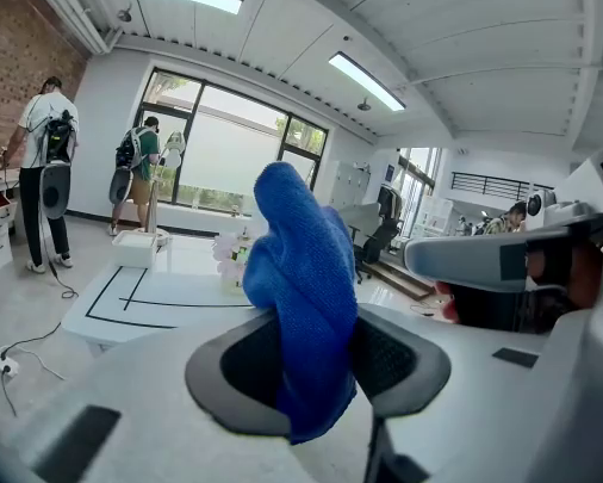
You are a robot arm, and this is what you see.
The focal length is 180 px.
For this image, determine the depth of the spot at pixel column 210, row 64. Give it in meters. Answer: ~1.82m
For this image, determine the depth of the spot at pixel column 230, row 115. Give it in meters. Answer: ~2.61m
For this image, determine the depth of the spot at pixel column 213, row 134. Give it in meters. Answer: ~2.63m
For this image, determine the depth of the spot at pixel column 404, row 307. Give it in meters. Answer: ~2.24m
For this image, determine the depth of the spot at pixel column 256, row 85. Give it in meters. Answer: ~2.33m
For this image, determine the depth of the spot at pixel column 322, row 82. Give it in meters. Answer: ~2.19m
